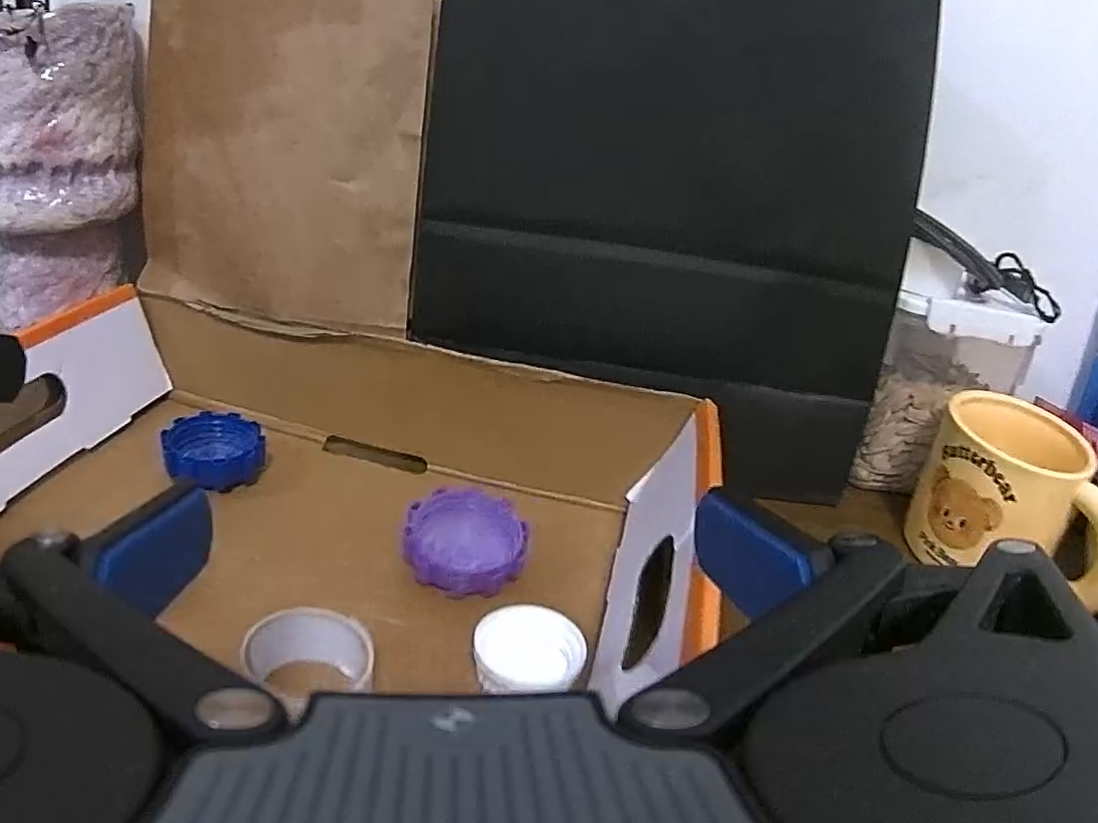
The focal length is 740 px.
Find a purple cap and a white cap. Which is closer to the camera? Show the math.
Purple cap: pixel (462, 535), depth ~ 30.7 cm
White cap: pixel (529, 646), depth ~ 25.2 cm
Compare the depths: 25.2 < 30.7
Answer: white cap
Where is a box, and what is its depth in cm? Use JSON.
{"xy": [373, 422], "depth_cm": 39.5}
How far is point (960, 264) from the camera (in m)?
0.339
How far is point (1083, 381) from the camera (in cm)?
42.4
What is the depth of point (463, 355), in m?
0.366
